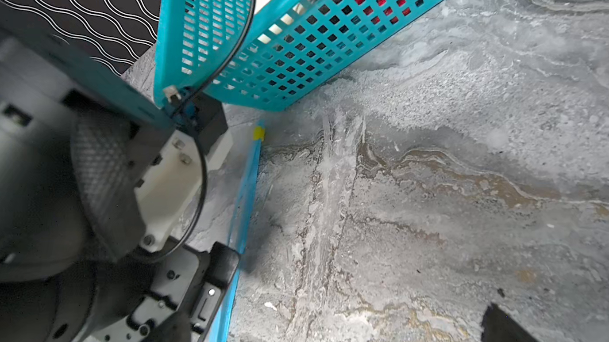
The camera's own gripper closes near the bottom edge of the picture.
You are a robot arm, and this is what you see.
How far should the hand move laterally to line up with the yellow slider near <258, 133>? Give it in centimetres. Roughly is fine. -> The lateral move that lines the hand up with the yellow slider near <258, 133> is 8 centimetres left.
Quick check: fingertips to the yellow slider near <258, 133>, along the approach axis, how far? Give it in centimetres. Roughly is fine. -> Looking down the gripper's axis, the fingertips are behind the yellow slider near <258, 133> by 23 centimetres.
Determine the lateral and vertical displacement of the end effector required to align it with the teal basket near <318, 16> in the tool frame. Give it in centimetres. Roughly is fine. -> To center the teal basket near <318, 16> on the tool axis, the gripper moves 1 centimetre left and 8 centimetres up.
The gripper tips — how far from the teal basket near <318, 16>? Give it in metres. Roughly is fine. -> Straight-line range from the fingertips to the teal basket near <318, 16>: 0.17 metres.
